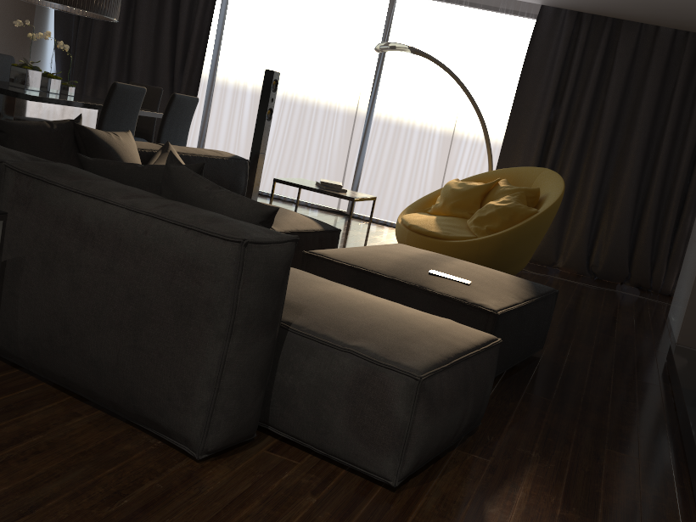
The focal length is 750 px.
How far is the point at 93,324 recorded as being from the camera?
7.61 feet

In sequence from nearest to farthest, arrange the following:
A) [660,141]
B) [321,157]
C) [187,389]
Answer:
[187,389] → [660,141] → [321,157]

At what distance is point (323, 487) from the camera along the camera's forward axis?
2.21 metres

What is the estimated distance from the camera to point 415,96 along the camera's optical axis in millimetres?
8015

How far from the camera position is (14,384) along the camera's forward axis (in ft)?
8.24

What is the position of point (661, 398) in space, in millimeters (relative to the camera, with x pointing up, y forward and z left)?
(-714, 3771, -1625)

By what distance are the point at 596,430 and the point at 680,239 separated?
465cm

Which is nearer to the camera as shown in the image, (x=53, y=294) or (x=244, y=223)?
(x=244, y=223)

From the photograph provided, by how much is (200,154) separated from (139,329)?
2585 millimetres

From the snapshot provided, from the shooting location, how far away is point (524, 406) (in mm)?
3247

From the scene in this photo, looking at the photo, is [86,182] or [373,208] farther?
[373,208]

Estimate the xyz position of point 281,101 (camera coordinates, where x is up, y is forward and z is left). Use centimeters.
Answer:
(179, 842, 74)

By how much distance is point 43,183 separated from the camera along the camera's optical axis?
2.49m

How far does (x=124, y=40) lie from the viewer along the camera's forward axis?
8.62 metres

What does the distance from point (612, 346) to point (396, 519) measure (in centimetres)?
303

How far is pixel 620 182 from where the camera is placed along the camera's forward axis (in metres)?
7.21

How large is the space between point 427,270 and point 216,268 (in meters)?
1.68

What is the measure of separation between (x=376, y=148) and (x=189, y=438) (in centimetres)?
629

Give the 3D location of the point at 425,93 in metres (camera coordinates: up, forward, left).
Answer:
(1.80, 7.97, -0.84)

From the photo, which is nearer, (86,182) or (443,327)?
(86,182)

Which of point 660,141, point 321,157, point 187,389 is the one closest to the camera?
point 187,389

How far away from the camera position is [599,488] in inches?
100

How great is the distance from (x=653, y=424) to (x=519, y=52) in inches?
206
